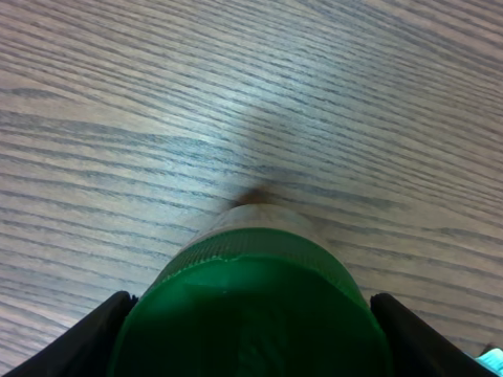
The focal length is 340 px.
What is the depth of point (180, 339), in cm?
6.9
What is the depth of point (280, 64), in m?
0.175
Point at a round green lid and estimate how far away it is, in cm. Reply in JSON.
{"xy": [252, 309], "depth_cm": 6.9}
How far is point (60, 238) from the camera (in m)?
0.188
